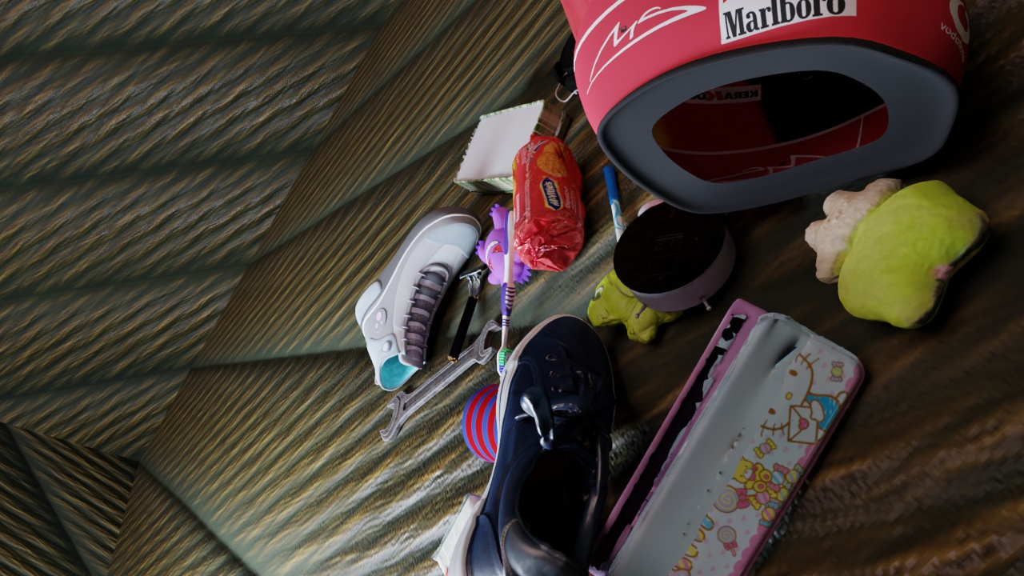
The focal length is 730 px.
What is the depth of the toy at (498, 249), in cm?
86.4
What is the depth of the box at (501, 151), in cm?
100.8
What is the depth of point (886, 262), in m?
0.430
